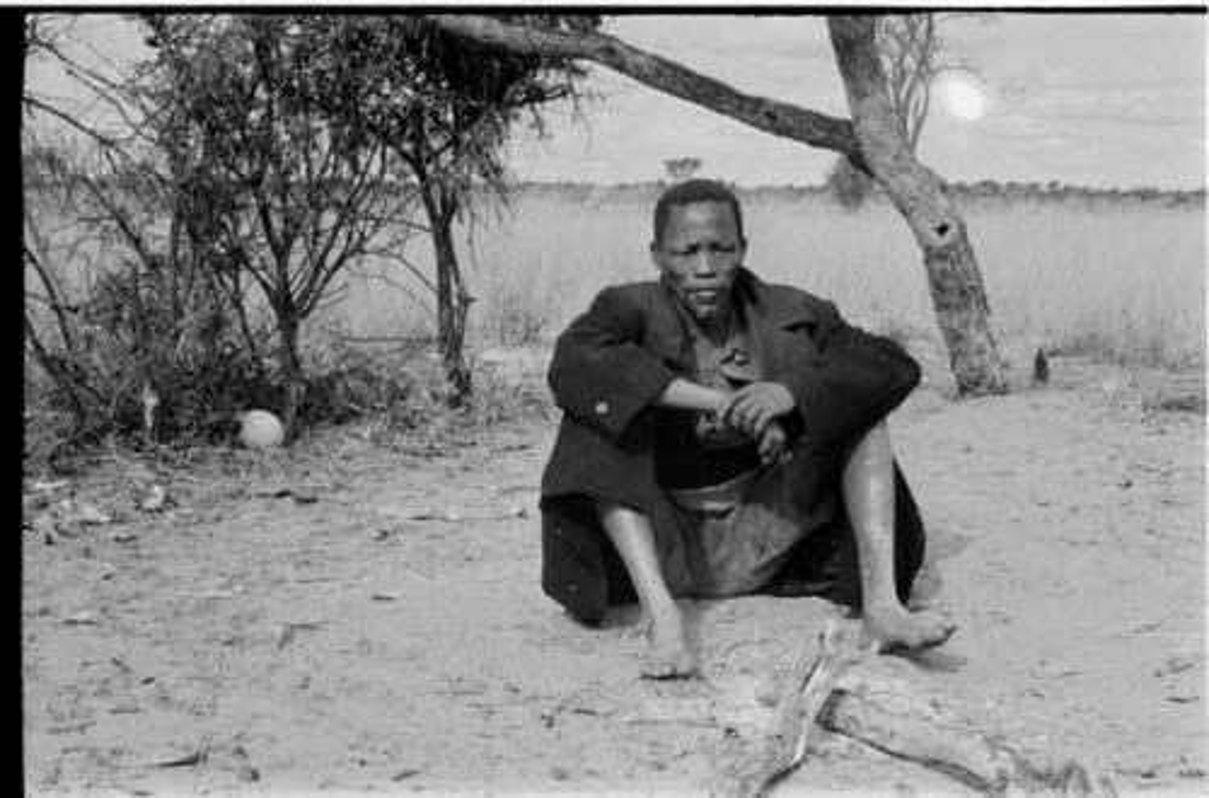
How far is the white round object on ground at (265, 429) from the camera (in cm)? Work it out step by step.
Opposite edges: (238, 434), (285, 434)
True size ≈ 21.0 cm
Apparent size = 285 - 238 = 47 px
Focal length ≈ 1470 px
Depth = focal length × true size / apparent size = 1470 × 21.0 / 47 = 656.8 cm
